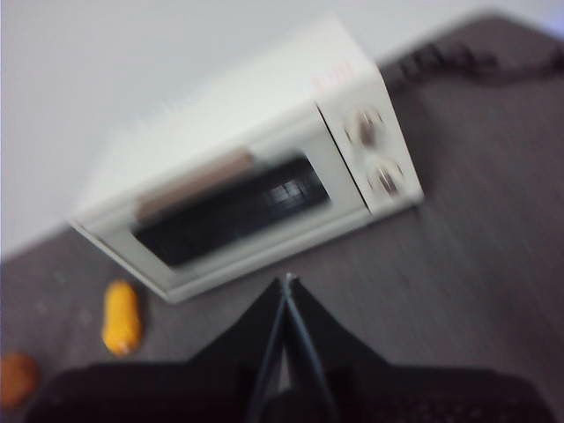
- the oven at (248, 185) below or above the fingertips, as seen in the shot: Above.
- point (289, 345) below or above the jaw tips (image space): Below.
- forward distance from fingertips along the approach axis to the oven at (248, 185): 294 mm.
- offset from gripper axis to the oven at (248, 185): 43 mm left and 58 mm down.
